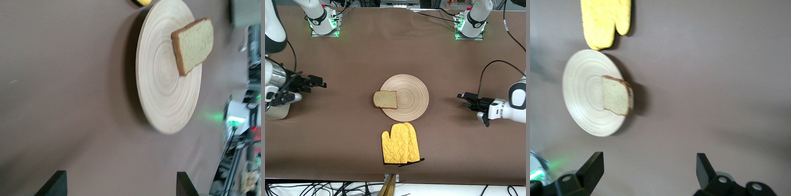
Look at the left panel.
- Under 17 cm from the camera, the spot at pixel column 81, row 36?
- no
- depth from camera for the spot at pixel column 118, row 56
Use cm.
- approx. 33.9 cm
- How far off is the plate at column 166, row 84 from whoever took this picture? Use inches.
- approx. 17.6 in
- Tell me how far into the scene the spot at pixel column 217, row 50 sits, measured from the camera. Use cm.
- approx. 79.7 cm
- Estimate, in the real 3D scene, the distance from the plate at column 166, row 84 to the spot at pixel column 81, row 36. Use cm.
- approx. 23.8 cm
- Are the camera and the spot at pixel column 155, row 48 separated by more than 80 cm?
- no
